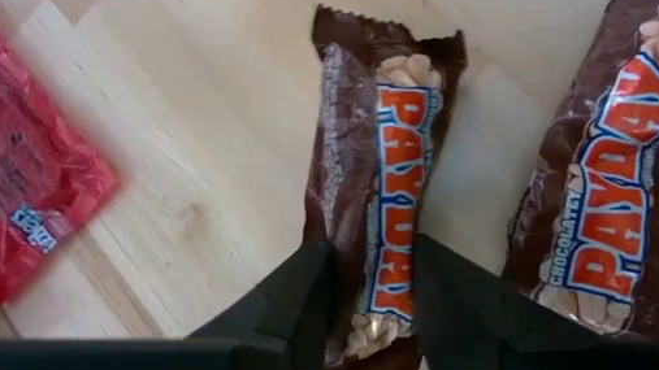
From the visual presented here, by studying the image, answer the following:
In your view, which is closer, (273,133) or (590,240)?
(590,240)

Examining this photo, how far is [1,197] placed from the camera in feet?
0.478

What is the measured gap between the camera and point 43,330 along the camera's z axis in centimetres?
14.6

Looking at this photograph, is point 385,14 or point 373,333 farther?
point 385,14

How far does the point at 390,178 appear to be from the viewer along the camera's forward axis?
0.095 metres

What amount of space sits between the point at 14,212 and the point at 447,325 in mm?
147

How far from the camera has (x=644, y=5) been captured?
0.094 m

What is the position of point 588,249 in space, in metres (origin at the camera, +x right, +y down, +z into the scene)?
(0.058, 0.014, 0.093)

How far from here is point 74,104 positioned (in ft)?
0.501

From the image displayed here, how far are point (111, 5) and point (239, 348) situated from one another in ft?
0.525

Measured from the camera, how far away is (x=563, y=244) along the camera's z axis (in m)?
0.094

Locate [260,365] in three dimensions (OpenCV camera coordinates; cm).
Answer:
(-0.7, 1.8, 4.3)

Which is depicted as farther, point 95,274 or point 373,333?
point 95,274

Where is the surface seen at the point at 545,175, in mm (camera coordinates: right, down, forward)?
(51, -2, 98)

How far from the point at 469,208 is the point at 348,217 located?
0.042 meters

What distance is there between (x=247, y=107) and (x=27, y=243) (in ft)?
0.293

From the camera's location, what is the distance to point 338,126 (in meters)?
0.097

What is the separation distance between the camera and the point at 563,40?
0.117 m

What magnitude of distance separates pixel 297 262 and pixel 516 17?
9.5 cm

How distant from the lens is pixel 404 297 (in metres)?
0.096

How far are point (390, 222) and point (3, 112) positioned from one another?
146mm
